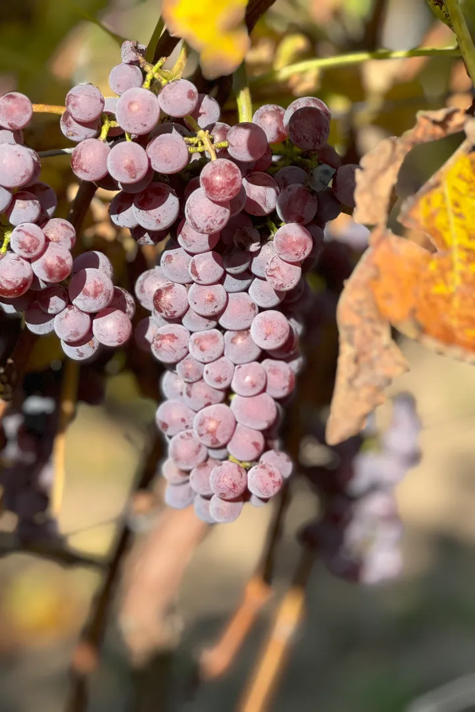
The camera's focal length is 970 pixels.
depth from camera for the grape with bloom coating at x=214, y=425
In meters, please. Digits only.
0.361

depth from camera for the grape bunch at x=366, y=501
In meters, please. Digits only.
0.562

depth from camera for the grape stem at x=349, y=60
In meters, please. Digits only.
0.375

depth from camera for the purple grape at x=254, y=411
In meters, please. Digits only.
0.360

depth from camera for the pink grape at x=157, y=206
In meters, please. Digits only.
0.314

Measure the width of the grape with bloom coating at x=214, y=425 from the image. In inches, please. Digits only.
0.6

